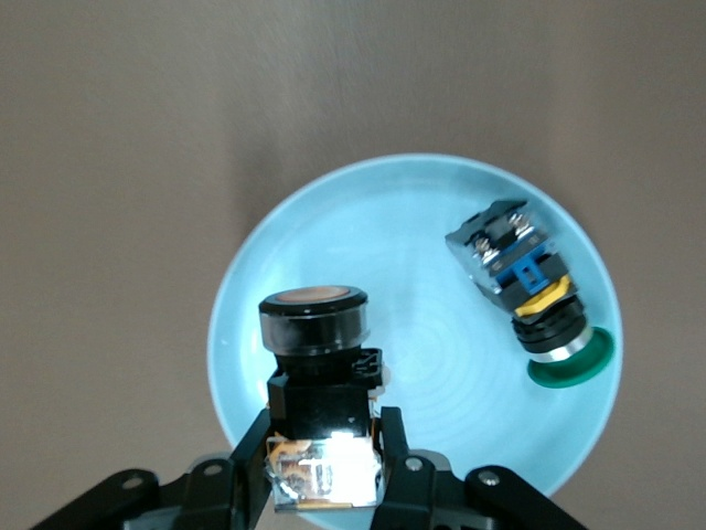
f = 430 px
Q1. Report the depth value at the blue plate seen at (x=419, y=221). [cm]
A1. ~20 centimeters

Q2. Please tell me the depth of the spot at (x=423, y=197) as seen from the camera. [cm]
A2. ~19 centimeters

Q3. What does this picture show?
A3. A black gripper holds a push-button switch part over a light blue plate, with a similar green-ended part lying on the plate, all above a plain brownish surface.

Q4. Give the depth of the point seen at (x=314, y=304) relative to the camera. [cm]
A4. ~14 centimeters

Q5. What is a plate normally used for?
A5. Holding or serving food

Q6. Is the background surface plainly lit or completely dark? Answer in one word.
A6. Lit

